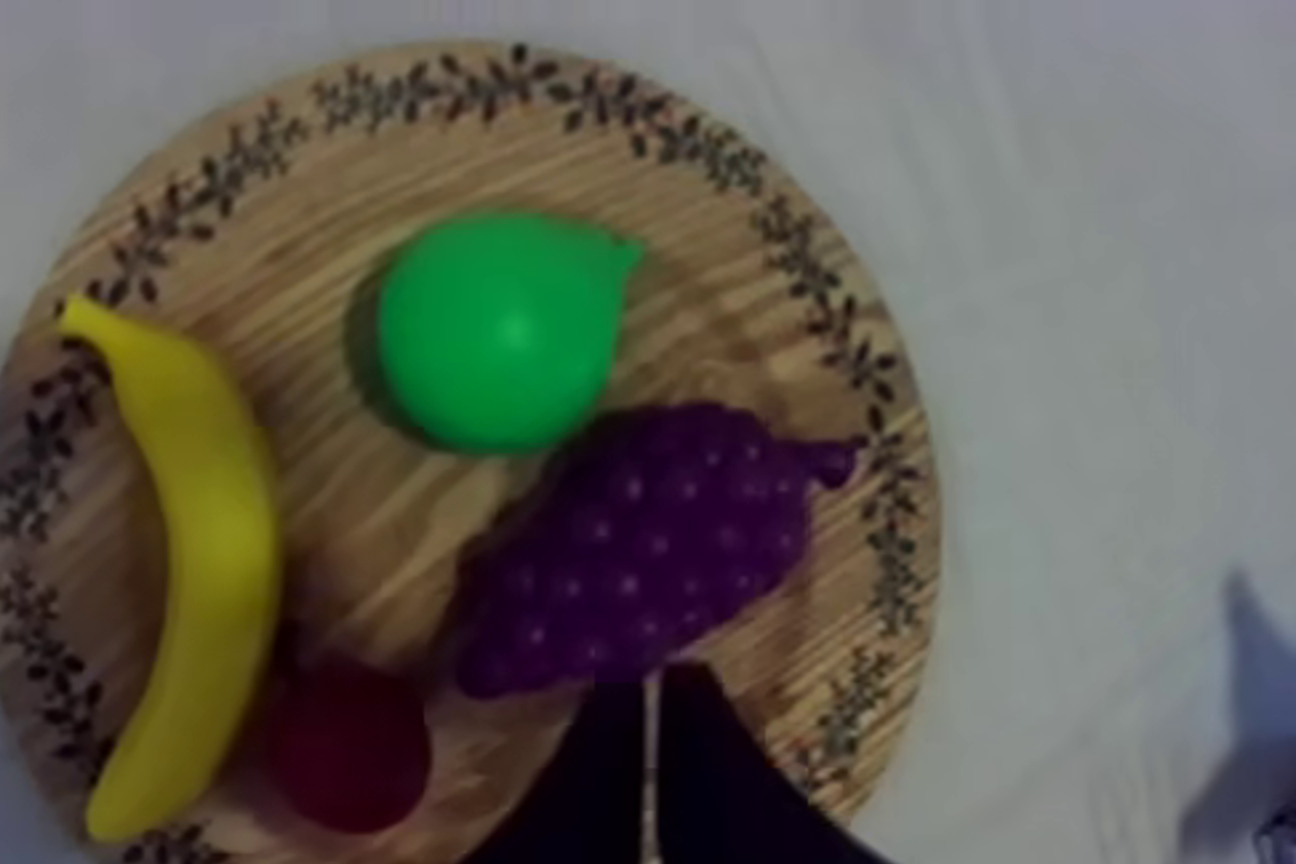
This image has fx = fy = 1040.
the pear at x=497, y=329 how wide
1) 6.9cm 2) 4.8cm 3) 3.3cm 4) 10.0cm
1) 6.9cm

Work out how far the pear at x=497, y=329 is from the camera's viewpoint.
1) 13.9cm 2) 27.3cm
2) 27.3cm

